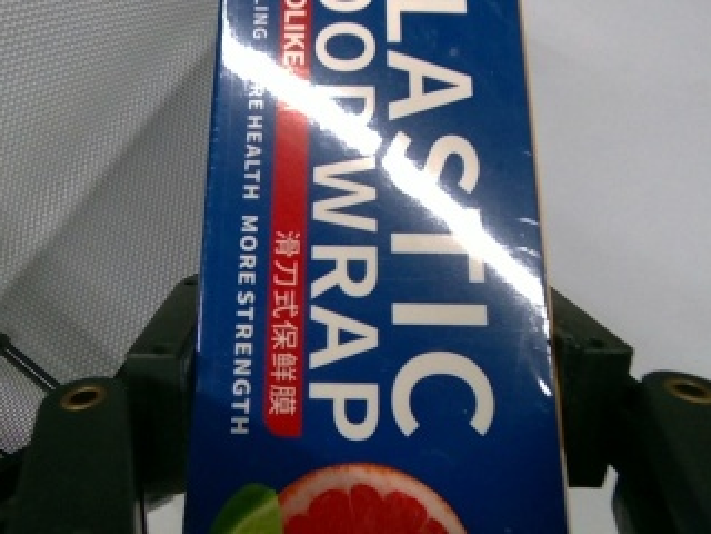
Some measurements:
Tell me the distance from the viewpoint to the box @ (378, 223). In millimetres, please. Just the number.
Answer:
63
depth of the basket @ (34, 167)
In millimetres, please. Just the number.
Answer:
299
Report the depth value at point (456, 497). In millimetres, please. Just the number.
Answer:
57
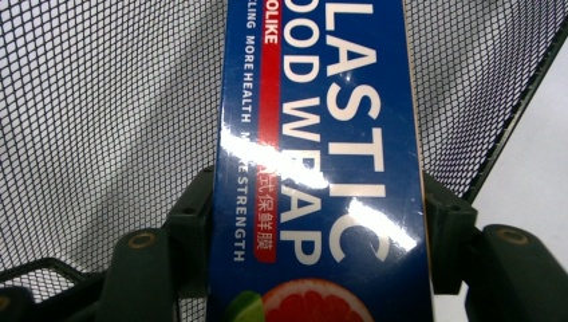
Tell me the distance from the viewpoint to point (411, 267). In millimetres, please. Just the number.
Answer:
59
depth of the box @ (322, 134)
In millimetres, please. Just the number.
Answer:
63
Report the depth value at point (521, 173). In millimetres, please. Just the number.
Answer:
165
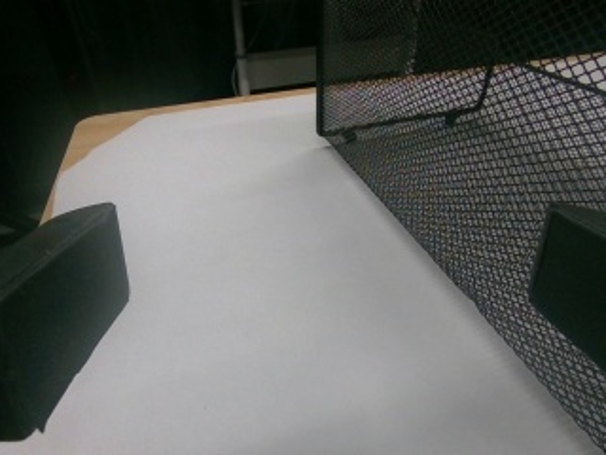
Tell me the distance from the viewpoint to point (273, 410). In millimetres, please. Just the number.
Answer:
170
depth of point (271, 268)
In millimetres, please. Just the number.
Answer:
242
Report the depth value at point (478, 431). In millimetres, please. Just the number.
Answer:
161
